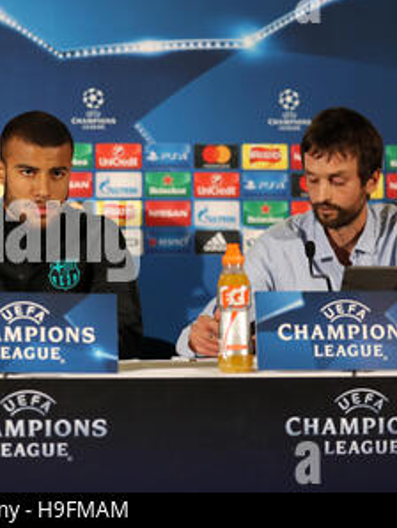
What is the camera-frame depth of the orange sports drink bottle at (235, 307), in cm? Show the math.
Edge pixels: (235, 242), (236, 372)
Actual size parallel to the image plane ~ 22.9 cm
Size in pixels = sqrt((236 - 235)**2 + (372 - 242)**2) = 130 px
Focal length ~ 2170 px
Depth = focal length * actual size / size in pixels = 2170 * 22.9 / 130 = 382.3 cm
